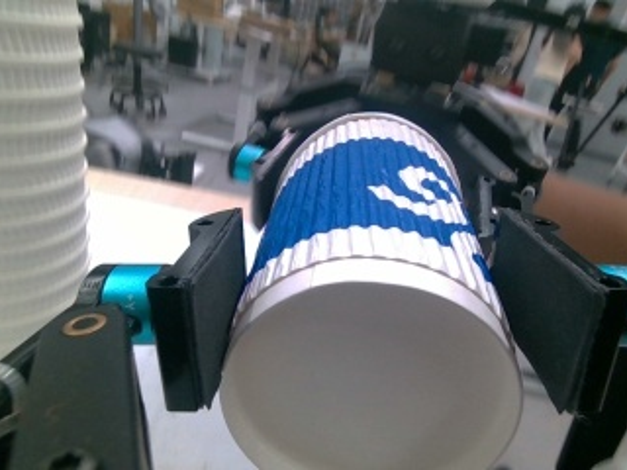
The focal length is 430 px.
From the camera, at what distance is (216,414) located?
0.893 ft

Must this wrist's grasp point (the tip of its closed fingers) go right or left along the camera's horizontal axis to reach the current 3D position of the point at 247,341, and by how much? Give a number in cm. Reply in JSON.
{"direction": "left", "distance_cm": 2.6}

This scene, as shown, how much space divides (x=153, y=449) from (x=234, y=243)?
0.674 feet

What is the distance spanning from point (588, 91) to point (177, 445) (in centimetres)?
339.2

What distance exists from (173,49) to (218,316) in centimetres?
407.3

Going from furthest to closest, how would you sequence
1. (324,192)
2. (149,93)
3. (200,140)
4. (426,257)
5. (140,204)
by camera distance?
(149,93) > (200,140) > (140,204) > (324,192) > (426,257)

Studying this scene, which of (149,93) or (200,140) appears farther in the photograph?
(149,93)

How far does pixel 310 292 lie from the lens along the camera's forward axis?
0.235 ft

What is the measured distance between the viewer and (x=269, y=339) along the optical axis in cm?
7.5

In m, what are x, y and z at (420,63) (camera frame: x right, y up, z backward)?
(0.047, 0.075, -0.185)

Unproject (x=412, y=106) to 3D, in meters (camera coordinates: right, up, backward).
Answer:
(0.045, 0.058, -0.191)

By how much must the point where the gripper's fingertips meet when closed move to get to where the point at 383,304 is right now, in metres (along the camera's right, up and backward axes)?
(-0.003, -0.004, 0.043)

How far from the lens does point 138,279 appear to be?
8.0cm

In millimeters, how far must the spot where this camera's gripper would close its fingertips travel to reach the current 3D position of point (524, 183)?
97

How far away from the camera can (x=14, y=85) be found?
0.179 meters

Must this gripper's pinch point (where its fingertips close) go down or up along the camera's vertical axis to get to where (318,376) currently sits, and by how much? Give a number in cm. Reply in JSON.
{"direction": "down", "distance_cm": 1.8}

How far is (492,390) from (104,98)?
3.756 meters

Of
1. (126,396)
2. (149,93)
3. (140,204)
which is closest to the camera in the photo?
(126,396)

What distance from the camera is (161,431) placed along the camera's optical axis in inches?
9.98

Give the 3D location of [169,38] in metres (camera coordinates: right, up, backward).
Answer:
(-1.159, 1.590, -3.469)

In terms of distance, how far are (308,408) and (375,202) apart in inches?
1.70

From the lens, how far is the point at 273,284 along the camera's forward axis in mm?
77

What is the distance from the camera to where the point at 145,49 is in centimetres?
347.4

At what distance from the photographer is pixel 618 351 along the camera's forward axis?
68mm

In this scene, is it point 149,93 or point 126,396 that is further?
point 149,93

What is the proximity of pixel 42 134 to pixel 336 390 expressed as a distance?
187 millimetres
